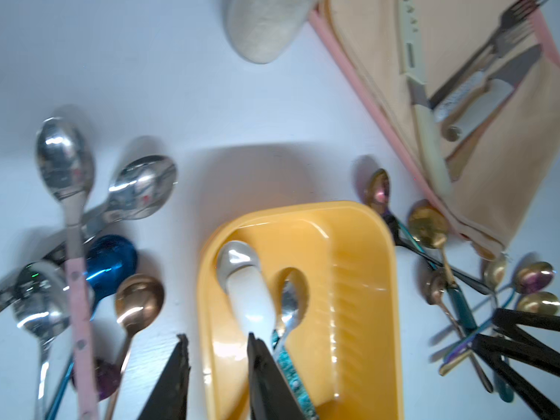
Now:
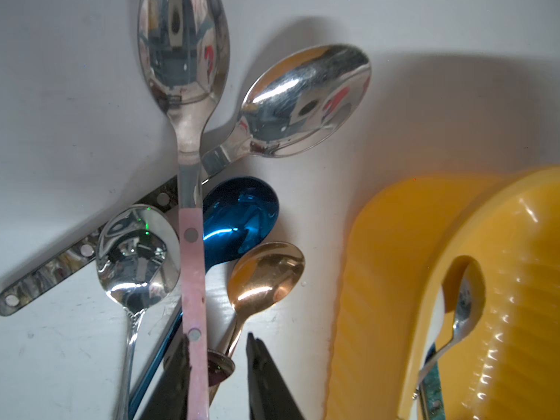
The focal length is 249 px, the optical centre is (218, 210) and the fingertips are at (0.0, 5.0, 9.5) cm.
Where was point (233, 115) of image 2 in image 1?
[107, 196]
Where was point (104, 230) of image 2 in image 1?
[16, 280]
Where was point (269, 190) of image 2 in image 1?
[129, 242]
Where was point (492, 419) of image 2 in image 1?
[344, 391]
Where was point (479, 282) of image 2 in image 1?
[299, 284]
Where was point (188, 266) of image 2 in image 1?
[73, 298]
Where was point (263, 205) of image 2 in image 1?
[127, 251]
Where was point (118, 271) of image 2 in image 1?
[24, 307]
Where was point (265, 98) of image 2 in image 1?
[120, 187]
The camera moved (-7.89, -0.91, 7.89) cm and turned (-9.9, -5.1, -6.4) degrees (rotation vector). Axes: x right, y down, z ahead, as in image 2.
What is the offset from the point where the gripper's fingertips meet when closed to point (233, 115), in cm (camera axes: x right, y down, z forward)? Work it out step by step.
Match in image 1: (107, 196)
Lens distortion: small
Without the rotation = (107, 196) rotated by (9.9, 5.1, 6.4) degrees = (134, 142)
Parallax in x = 134 − 233 = -99 px
Pixels from centre = 134 − 218 = -84 px
Depth = (focal length × move right − pixels from centre × move ahead) ÷ parallax = (249 × (-7.89) − (-84) × 7.89) ÷ (-99) = (-1964.61 − (-662.76)) ÷ (-99) = -1301.85 ÷ (-99) = 13.1 cm
Right of the camera ≈ 0.8 cm
Down from the camera ≈ -4.7 cm
Offset = (right, down, depth) − fingertips = (0.8, -4.7, 13.1) − (0.0, 5.0, 9.5) = (0.8, -9.7, 3.6) cm
Between the fingers? no
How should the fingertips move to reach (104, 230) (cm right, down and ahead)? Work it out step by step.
Match in image 1: (16, 280)
Lens distortion: small
Without the rotation = (16, 280) rotated by (9.9, 5.1, 6.4) degrees = (51, 213)
Parallax in x = 51 − 104 = -53 px
Pixels from centre = 51 − 218 = -167 px
Depth = (focal length × move right − pixels from centre × move ahead) ÷ parallax = (249 × (-7.89) − (-167) × 7.89) ÷ (-53) = (-1964.61 − (-1317.63)) ÷ (-53) = -646.98 ÷ (-53) = 12.2 cm
Right of the camera = (x − centre x) × depth ÷ focal length = (104 − 218) × 12.2 ÷ 249 = -5.6 cm
Down from the camera = (y − centre y) × depth ÷ focal length = (230 − 210) × 12.2 ÷ 249 = 1.0 cm
Offset = (right, down, depth) − fingertips = (-5.6, 1.0, 12.2) − (0.0, 5.0, 9.5) = (-5.6, -4.0, 2.7) cm
Between the fingers? no
